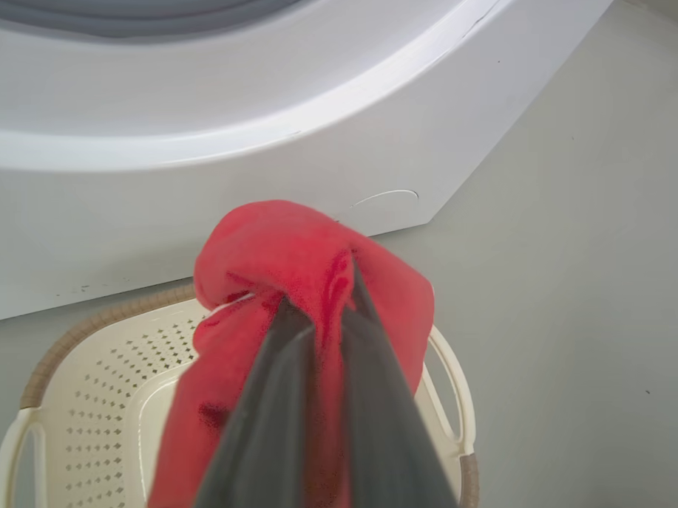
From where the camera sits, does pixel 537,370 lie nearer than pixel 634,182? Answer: yes
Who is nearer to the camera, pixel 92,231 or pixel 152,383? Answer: pixel 92,231
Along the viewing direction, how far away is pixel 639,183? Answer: ~26.0 inches
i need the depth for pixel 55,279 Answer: ~13.8 inches
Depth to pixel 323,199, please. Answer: ~14.4 inches
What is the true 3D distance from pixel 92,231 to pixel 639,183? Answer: ~33.4 inches
